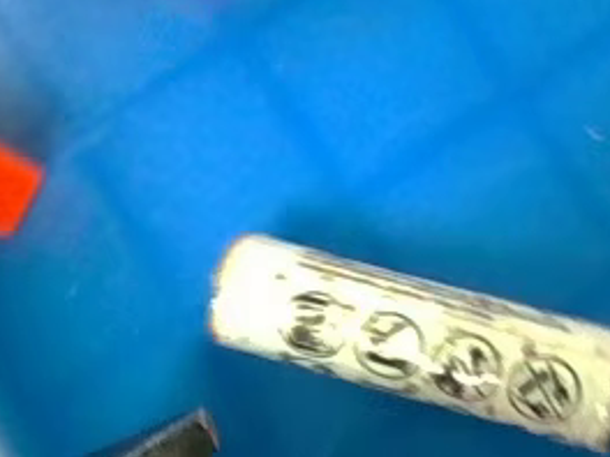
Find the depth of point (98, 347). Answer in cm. 12.2 centimetres.
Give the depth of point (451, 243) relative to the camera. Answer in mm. 116 millimetres.
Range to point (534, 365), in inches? 3.9 inches.
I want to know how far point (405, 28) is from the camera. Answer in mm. 122 millimetres.
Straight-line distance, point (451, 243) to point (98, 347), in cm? 4.8 centimetres.
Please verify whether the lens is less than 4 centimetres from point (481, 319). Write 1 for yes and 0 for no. 0
